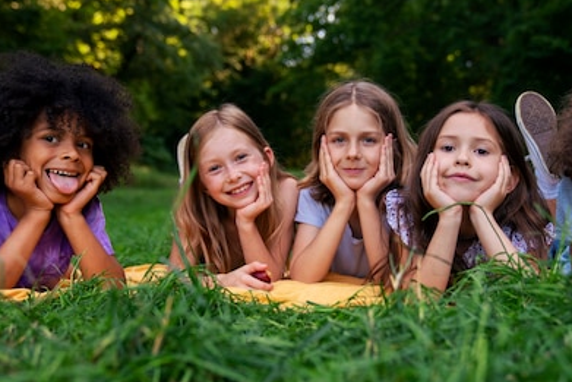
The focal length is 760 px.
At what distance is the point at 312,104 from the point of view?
25.5 metres

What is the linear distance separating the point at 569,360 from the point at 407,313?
0.50 metres

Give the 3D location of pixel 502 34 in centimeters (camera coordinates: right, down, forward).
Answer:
(601, -435, 2076)

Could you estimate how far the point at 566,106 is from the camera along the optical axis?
330 cm

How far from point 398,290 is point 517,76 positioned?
18426 mm

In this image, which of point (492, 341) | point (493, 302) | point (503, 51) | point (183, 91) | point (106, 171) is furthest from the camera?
point (183, 91)

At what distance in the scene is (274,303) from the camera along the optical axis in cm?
253

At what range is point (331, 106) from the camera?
3.77 metres

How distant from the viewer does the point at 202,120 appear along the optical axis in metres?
3.98

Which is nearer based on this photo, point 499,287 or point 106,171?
point 499,287

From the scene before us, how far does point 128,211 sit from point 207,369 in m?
11.2

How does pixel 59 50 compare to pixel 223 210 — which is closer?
pixel 223 210

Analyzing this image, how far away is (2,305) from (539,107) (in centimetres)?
299

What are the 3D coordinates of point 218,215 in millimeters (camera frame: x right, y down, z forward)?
(-348, 129, 3984)

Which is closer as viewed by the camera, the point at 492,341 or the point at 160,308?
the point at 492,341

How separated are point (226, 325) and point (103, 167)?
1.78m

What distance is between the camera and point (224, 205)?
397 cm

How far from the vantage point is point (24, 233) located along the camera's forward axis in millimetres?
3233

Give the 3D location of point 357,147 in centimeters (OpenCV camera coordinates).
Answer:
(34, -21, 356)

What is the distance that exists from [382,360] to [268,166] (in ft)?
8.08

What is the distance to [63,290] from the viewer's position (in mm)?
2630

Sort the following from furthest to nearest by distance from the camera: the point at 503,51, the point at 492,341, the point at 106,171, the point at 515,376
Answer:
the point at 503,51, the point at 106,171, the point at 492,341, the point at 515,376

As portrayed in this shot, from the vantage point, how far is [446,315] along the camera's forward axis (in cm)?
197
